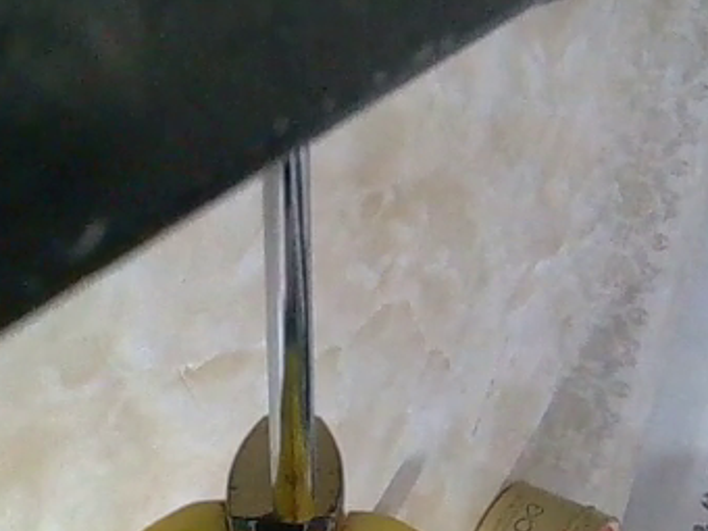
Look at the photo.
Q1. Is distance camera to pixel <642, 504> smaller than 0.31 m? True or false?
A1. False.

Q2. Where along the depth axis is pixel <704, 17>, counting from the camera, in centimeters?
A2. Roughly 44.3 cm from the viewpoint.

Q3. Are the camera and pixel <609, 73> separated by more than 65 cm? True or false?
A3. False.

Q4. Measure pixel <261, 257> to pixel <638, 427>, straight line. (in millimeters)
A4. About 448 mm, straight-line.

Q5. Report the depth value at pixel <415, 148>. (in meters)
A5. Approximately 0.217 m.

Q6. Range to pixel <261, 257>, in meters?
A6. I'd estimate 0.172 m.

